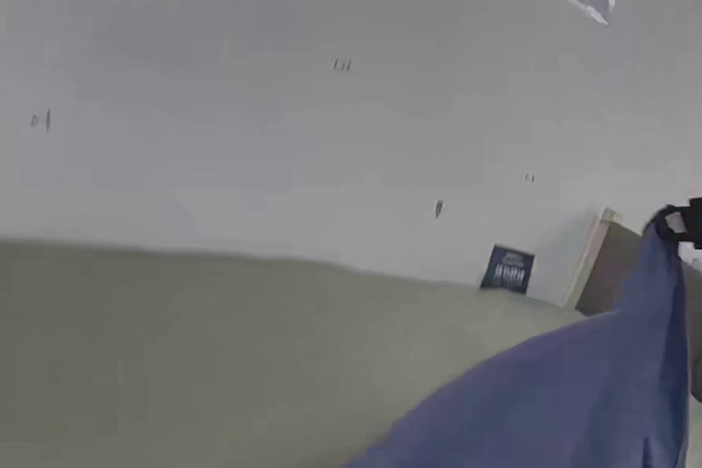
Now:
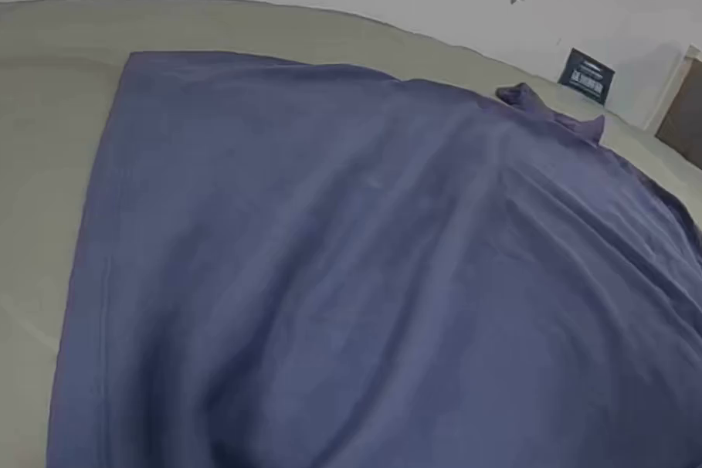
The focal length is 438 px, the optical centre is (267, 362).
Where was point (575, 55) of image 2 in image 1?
[497, 251]
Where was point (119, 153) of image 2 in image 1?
out of view
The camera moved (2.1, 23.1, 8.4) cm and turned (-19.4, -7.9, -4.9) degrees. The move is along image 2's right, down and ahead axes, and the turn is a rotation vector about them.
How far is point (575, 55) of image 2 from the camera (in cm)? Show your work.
Same point in image 1: (497, 251)
Lens distortion: too large to triangulate
Estimated depth ≈ 80.0 cm
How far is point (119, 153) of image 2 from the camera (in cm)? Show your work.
Same point in image 1: out of view, so can't triangulate
Estimated depth ≈ 24.2 cm
